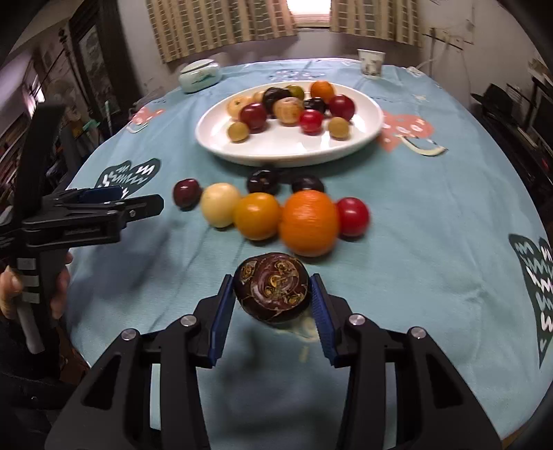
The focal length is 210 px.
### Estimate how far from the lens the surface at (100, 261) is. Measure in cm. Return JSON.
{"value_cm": 18.0}

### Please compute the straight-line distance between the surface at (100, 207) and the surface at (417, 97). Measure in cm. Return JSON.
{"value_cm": 54.0}

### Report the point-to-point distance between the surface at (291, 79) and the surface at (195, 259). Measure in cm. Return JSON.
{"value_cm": 49.9}

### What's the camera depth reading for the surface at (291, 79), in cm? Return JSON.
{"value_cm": 44.6}

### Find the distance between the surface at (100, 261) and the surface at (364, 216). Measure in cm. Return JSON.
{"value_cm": 27.0}

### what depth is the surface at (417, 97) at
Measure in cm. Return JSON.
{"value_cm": 31.2}

